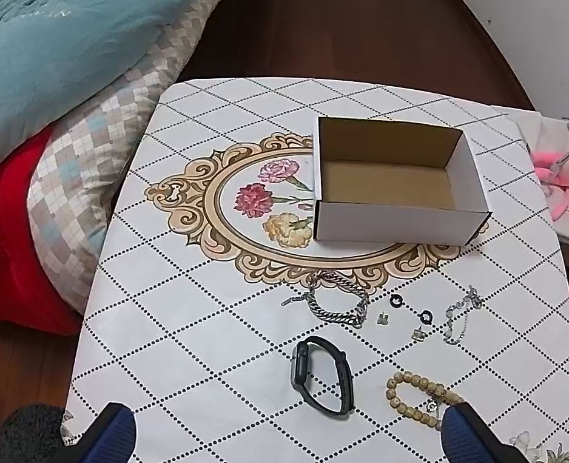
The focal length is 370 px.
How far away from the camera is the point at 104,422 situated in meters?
0.086

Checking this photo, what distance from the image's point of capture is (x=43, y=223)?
15.98 inches

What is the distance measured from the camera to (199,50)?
1361mm

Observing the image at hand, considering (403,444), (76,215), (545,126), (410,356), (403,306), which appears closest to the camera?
(403,444)

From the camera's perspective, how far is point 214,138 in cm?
47.7

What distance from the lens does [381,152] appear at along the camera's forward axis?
0.431 metres

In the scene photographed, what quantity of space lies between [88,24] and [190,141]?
0.262 m

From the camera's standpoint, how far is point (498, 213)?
16.25 inches

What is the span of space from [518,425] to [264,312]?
288 millimetres

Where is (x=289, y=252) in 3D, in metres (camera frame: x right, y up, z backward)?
(0.005, -0.022, -0.386)

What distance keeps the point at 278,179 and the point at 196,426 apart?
28.4 centimetres

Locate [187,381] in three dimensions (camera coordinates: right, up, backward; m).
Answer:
(-0.091, -0.137, -0.318)

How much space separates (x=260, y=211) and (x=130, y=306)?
174mm

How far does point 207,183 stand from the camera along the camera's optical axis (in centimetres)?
43.7

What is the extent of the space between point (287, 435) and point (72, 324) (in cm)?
43.3

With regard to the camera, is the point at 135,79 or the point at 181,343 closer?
the point at 181,343

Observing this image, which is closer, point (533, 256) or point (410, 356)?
point (410, 356)

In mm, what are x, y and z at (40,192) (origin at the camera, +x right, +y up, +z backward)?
(-311, 63, -404)

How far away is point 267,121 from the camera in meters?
0.492

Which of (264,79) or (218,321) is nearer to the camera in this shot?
(218,321)

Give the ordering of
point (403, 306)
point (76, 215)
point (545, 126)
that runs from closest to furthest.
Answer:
point (403, 306)
point (76, 215)
point (545, 126)

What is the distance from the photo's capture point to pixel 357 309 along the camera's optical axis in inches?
13.82

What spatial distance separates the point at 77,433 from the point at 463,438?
35.6cm
